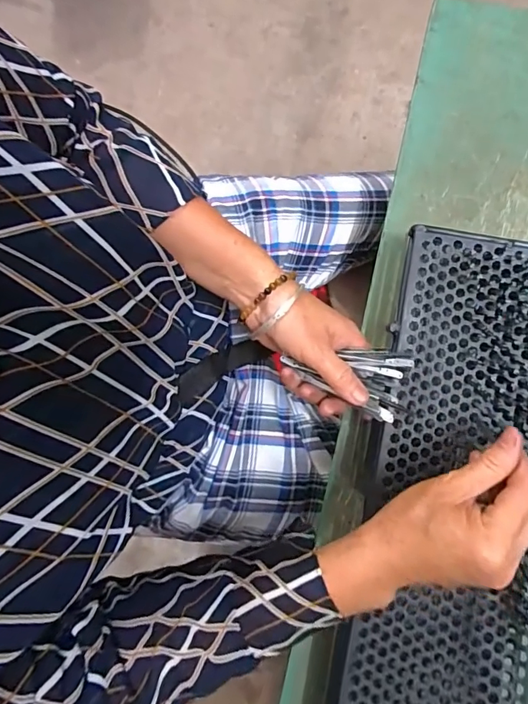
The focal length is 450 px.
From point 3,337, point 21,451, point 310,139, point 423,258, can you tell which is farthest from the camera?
point 310,139

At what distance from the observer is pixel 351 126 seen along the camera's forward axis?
3.333 feet

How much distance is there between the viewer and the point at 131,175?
1.175 feet

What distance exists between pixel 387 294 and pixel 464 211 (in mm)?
115

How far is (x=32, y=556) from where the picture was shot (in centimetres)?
28.2

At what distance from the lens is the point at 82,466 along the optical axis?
1.006 feet

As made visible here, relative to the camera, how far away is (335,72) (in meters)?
1.046

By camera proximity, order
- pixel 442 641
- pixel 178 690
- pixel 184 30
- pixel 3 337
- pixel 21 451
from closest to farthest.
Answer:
pixel 3 337, pixel 21 451, pixel 178 690, pixel 442 641, pixel 184 30

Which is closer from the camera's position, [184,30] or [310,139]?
[310,139]

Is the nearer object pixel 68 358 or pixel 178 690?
pixel 68 358

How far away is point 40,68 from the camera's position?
0.984ft

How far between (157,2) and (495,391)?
1413 millimetres

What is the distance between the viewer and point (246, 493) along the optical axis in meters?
0.511

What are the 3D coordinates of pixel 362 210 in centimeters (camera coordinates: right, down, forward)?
(12.5, -18.1, 53.3)

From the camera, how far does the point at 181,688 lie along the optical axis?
332mm

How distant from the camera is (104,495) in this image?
0.324 m

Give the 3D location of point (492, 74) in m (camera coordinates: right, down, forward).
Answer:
(0.244, -0.298, 0.414)

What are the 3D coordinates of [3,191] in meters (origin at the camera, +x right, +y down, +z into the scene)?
(-0.130, -0.085, 0.243)

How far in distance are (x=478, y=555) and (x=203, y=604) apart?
18.3cm

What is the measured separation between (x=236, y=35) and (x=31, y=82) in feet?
3.543

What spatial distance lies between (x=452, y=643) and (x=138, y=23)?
60.67 inches

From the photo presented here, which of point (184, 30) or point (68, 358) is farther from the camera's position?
point (184, 30)

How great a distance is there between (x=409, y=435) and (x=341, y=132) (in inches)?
34.78
